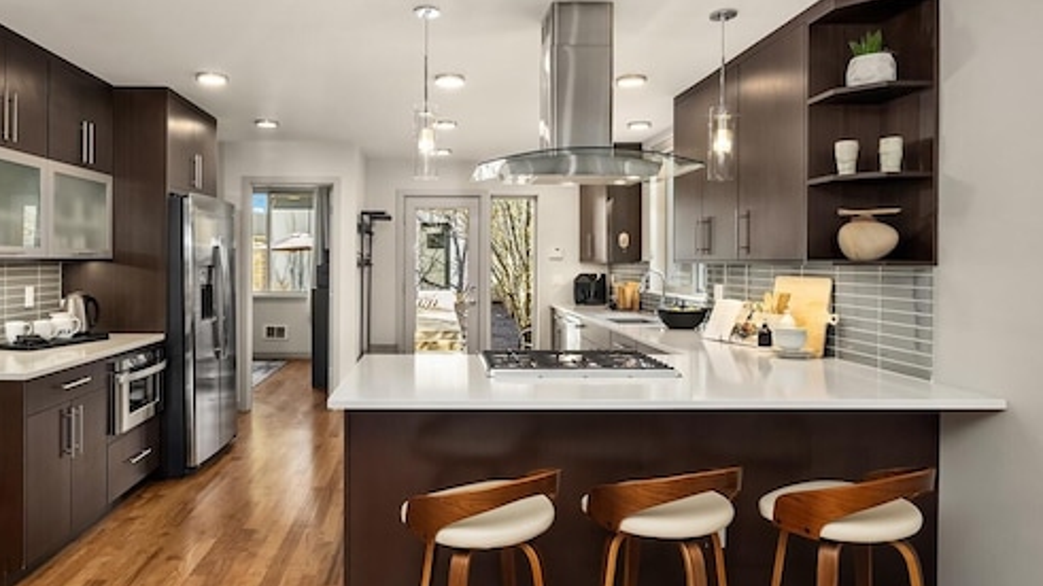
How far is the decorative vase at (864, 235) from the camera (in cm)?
292.6
